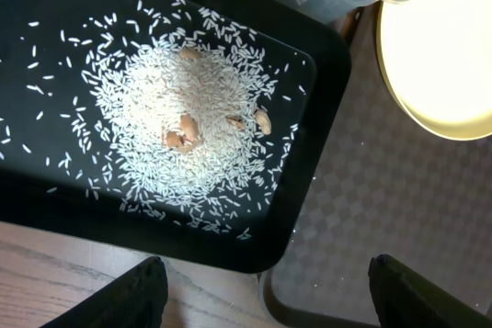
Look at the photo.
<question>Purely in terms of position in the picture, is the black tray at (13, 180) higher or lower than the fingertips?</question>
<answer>higher</answer>
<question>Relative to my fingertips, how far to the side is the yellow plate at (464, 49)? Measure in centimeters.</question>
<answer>right by 18.5 cm</answer>
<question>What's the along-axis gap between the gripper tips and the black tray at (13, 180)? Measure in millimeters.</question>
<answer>114 mm</answer>
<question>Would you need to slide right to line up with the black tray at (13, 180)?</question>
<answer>nope</answer>
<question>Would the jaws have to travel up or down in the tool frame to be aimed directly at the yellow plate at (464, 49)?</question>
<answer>up</answer>
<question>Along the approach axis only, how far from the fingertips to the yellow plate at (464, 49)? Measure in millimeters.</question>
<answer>225 mm</answer>
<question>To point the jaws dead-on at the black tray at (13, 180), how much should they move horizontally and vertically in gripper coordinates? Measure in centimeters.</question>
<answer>left by 18.1 cm / down by 3.0 cm</answer>
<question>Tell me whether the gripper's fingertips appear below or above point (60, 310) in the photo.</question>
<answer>above</answer>
